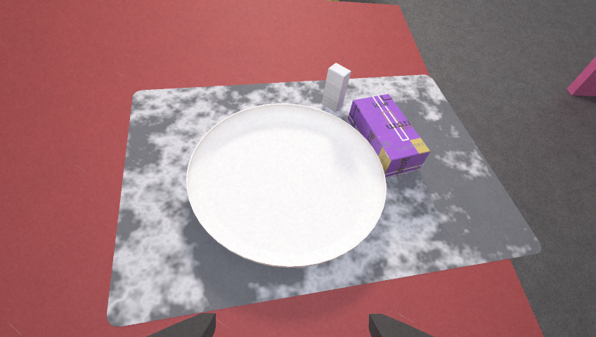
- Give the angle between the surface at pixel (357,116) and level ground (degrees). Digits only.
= 90
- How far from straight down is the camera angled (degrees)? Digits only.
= 38
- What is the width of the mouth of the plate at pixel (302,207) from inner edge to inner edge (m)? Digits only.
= 0.23
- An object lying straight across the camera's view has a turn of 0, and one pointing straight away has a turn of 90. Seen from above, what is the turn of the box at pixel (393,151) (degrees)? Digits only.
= 71
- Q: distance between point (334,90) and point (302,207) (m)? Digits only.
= 0.18
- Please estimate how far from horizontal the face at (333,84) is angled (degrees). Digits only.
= 90
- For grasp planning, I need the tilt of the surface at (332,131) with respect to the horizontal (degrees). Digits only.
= 20
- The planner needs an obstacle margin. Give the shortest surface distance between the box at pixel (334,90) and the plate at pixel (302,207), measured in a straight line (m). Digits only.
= 0.03
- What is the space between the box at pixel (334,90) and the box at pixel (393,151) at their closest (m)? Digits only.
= 0.02
